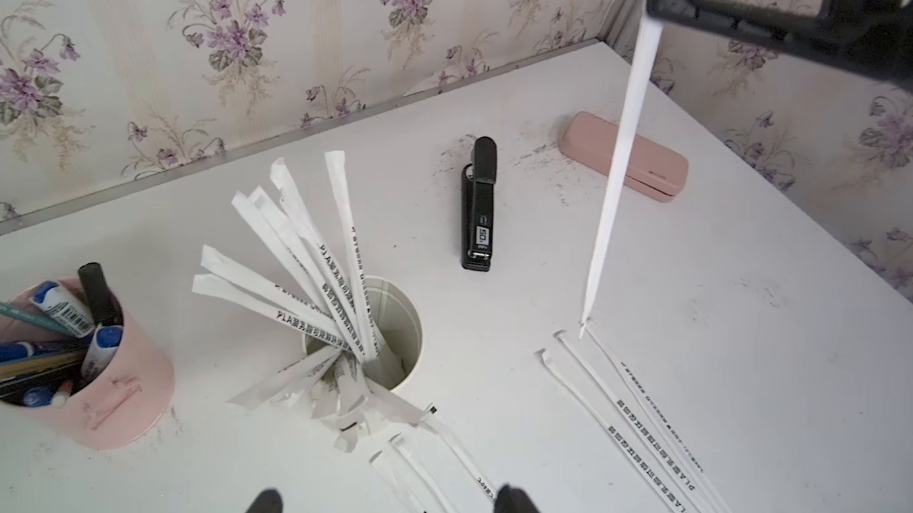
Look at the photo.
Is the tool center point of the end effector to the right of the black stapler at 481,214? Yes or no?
no

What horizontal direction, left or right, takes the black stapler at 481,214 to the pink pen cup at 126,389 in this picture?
left

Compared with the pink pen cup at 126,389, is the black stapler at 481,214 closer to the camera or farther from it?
farther

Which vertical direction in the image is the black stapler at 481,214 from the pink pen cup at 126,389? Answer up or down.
up

